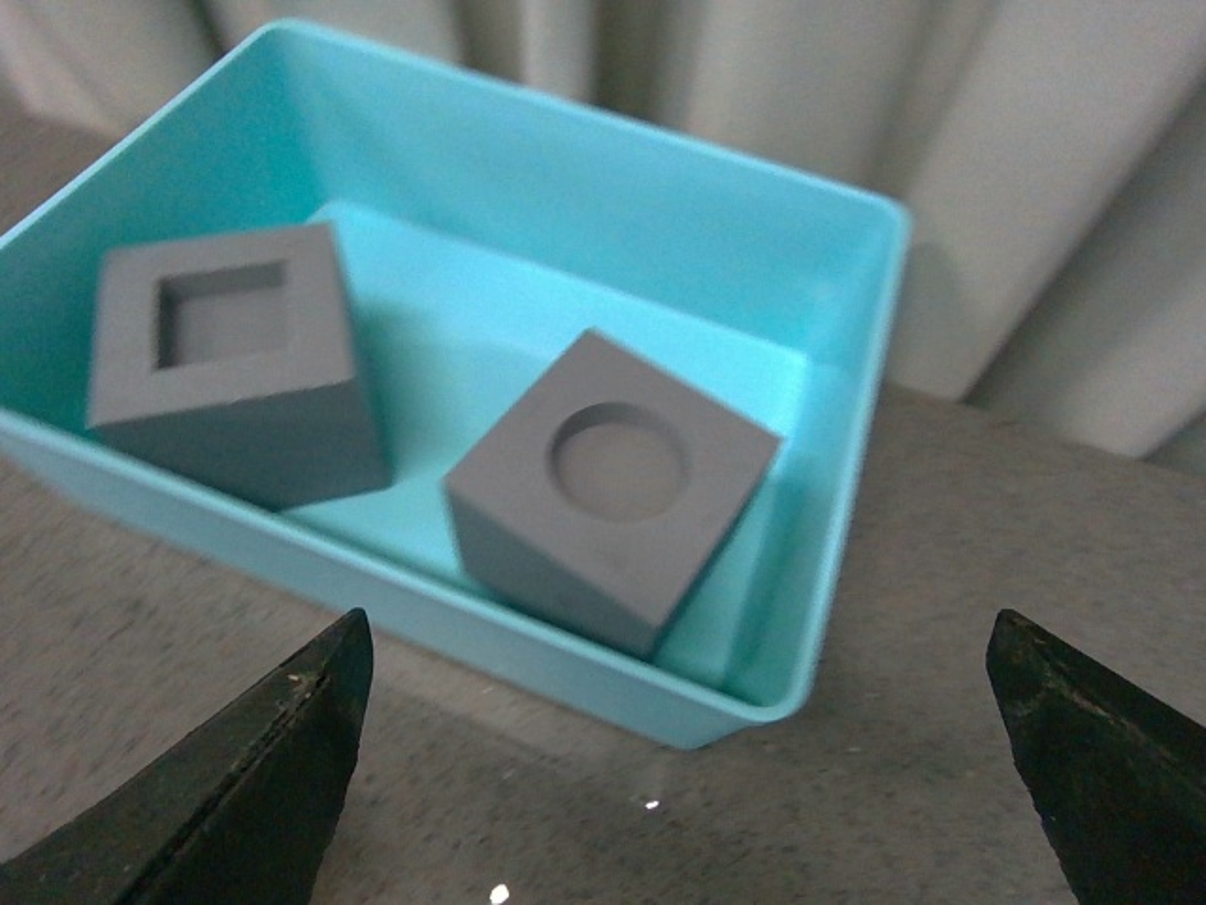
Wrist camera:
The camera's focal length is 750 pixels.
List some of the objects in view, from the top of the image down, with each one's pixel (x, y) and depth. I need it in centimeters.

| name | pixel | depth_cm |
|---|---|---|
| light blue plastic bin | [483, 225] | 41.2 |
| gray block | [228, 362] | 27.5 |
| gray block | [598, 500] | 26.5 |

